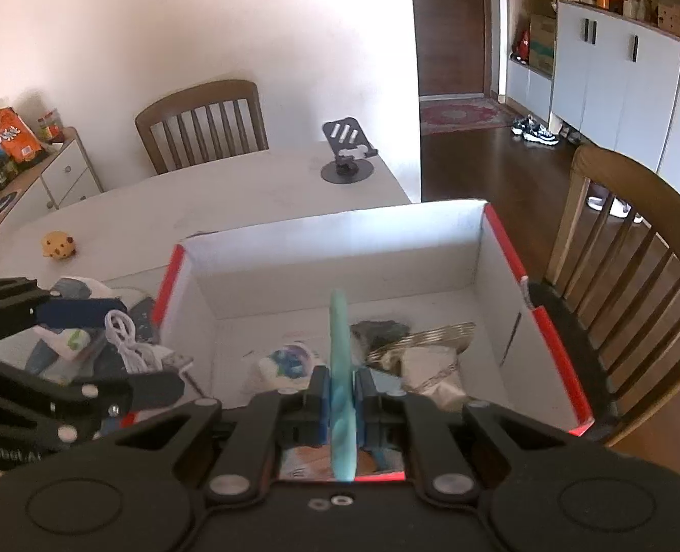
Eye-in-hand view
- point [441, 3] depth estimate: 88.3 inches
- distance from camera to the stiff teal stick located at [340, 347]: 5.4 inches
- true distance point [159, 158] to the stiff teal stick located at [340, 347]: 53.3 inches
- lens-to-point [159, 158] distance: 48.4 inches
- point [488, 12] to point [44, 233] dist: 123.0 inches
